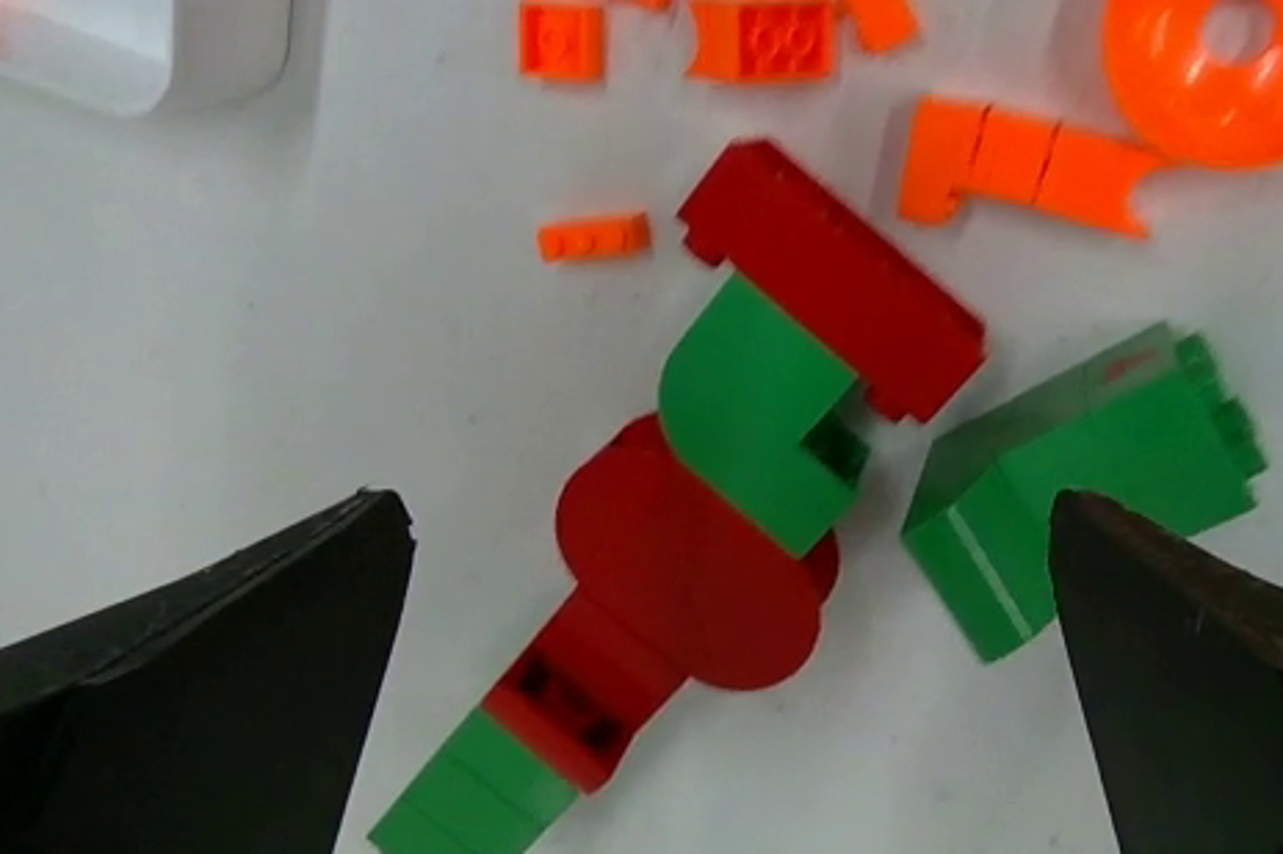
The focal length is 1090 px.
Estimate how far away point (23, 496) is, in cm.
34.2
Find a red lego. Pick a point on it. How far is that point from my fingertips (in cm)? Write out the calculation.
Where the fingertips would meet: at (720, 514), depth ≈ 14.9 cm
Red lego: at (759, 214), depth ≈ 20.5 cm
Ahead = object depth - fingertip depth = 20.5 - 14.9 = 5.6 cm
Right of the fingertips ≈ 0.5 cm
Down from the fingertips ≈ -5.1 cm
Distance = √(ahead² + right² + down²) = √(5.6² + 0.5² + (-5.1)²) = 7.6 cm
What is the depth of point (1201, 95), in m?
0.19
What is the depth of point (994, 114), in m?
0.20
